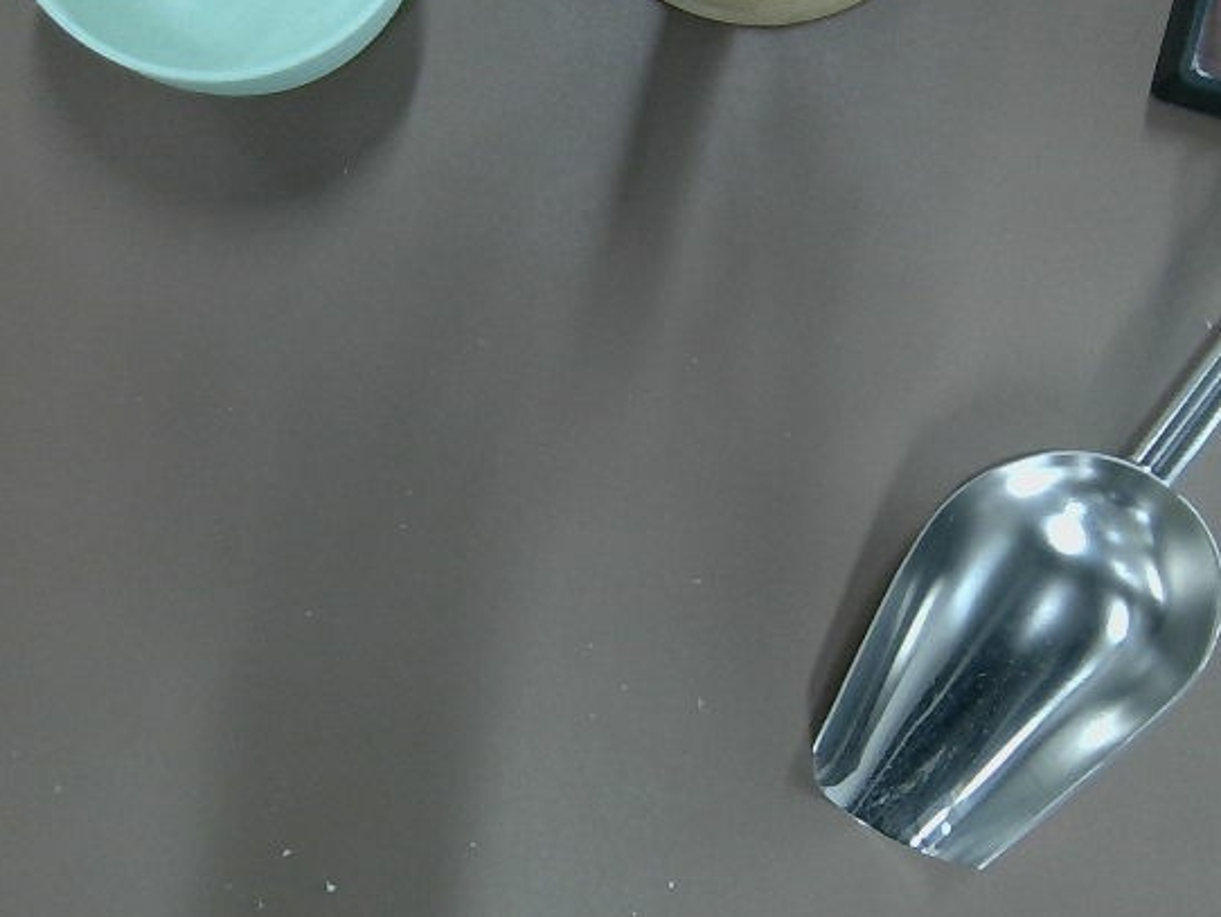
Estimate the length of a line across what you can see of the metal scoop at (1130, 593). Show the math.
Actual span ≈ 9.2 cm
Edges: (1010, 459), (1200, 671)
Span in pixels = √((1200 - 1010)² + (671 - 459)²) = 285 px
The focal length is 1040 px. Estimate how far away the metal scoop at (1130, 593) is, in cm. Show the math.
Depth = focal length × actual span / span in pixels = 1040 × 9.2 / 285 = 33.6 cm
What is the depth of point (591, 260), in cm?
36.7
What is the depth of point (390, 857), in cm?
36.1
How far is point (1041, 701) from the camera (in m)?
0.347
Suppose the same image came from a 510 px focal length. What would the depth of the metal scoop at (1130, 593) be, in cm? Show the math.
Depth = focal length × actual span / span in pixels = 510 × 9.2 / 285 = 16.5 cm
